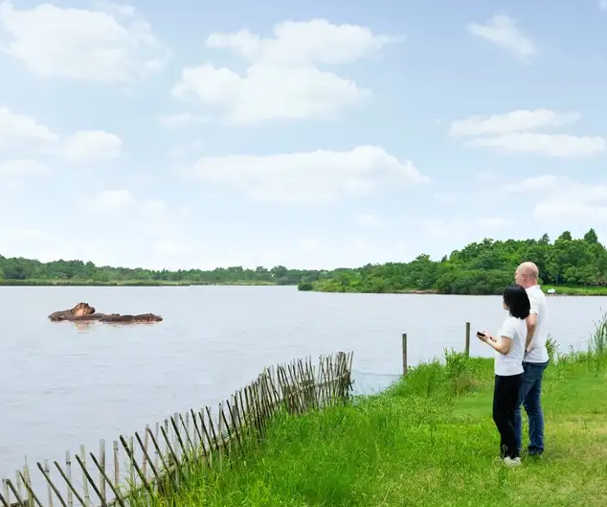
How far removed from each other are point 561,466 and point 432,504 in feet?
6.10

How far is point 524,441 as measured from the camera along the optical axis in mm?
8869

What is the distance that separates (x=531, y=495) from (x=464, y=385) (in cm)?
953

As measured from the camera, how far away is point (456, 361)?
1674cm

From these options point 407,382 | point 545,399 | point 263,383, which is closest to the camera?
point 263,383

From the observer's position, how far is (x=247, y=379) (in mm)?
28038

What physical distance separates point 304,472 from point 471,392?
9.04 metres

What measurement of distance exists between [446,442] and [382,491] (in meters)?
2.10

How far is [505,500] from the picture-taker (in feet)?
21.6

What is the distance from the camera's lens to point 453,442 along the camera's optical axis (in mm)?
9031

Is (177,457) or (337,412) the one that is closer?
(177,457)

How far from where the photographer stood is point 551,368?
59.2ft

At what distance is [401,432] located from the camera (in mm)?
9702

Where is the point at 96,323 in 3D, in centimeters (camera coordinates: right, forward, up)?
(-1850, 6321, -625)

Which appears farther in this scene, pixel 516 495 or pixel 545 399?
pixel 545 399

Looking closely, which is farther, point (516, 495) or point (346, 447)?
point (346, 447)

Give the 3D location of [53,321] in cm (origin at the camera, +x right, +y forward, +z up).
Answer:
(-2362, 6680, -643)

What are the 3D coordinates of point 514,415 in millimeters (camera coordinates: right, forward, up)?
(2270, 7615, -1742)

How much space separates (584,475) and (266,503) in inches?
131

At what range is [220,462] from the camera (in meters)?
8.09

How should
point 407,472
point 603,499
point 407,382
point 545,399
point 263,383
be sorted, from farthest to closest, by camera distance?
point 407,382 → point 545,399 → point 263,383 → point 407,472 → point 603,499

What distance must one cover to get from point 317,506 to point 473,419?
5429 millimetres

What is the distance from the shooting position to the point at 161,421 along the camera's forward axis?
19507 mm
